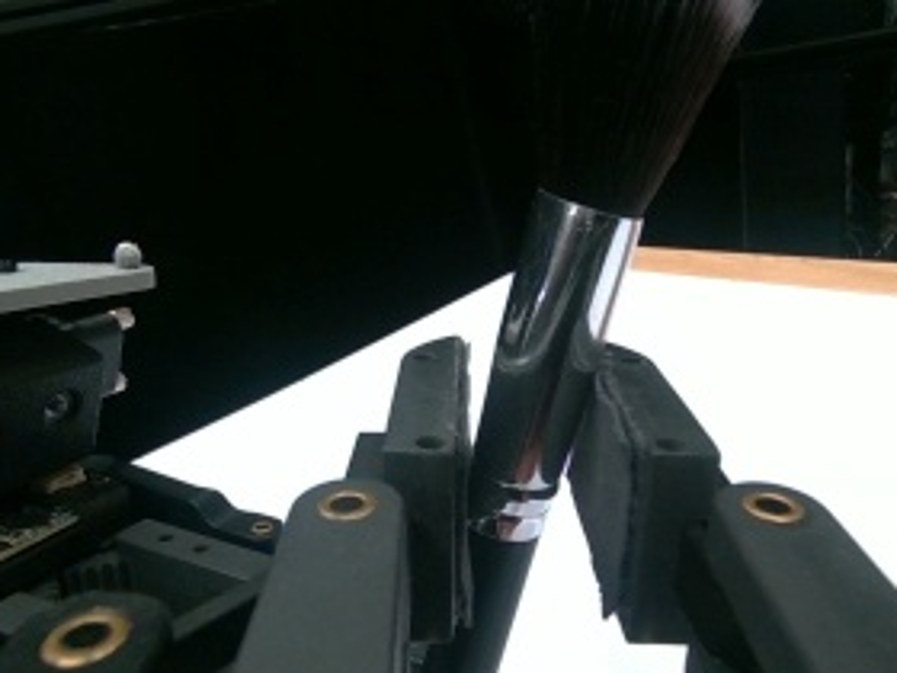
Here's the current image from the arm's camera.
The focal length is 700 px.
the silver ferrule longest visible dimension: 4.3 cm
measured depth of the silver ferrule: 7.8 cm
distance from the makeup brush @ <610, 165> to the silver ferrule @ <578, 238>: 0.9 cm
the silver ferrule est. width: 1.3 cm
